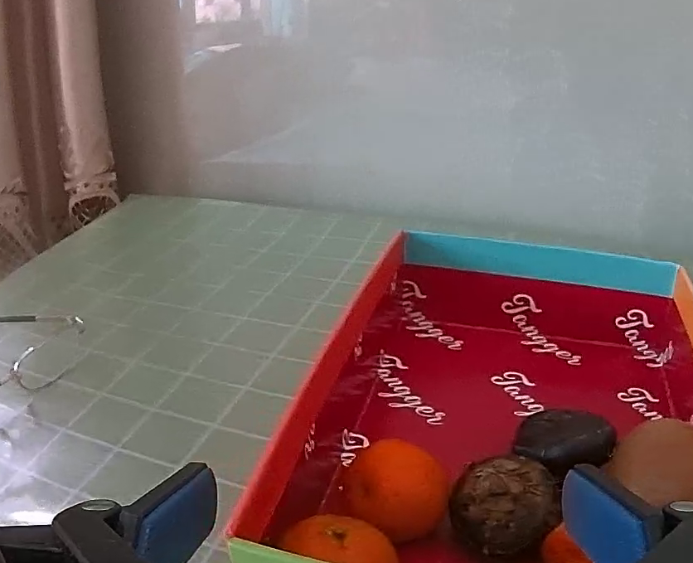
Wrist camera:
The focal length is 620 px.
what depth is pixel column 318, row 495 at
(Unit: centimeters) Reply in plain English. About 23.8 cm.
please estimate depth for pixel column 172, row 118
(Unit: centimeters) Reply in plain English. Around 64.2 cm.
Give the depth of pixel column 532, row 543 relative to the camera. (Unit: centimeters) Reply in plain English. It's about 20.3 cm away.
